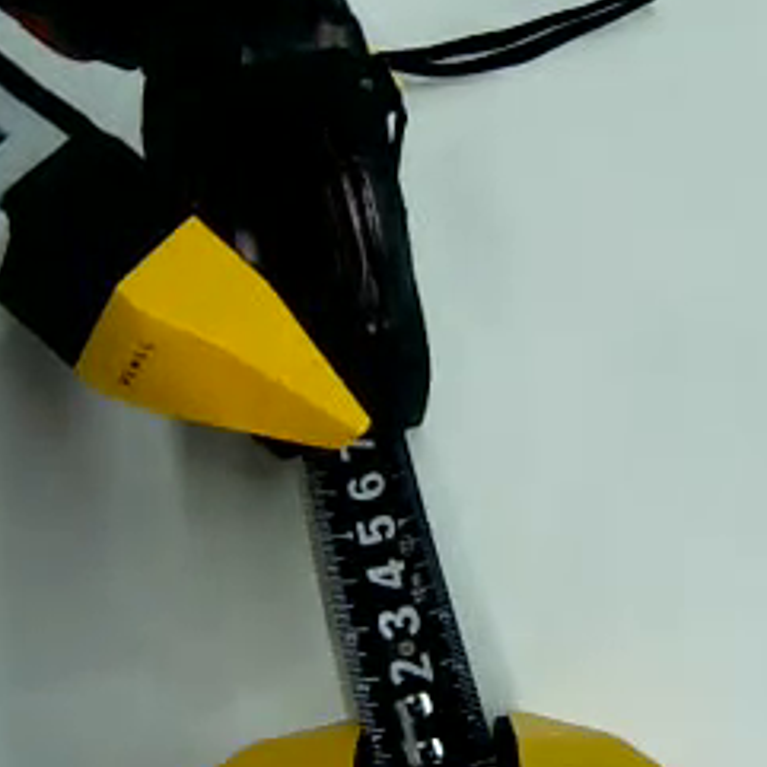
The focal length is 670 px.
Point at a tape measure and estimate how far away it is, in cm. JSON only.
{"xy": [399, 638], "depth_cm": 12.1}
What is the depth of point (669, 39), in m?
0.23
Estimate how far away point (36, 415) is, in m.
0.17
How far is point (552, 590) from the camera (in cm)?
13.8
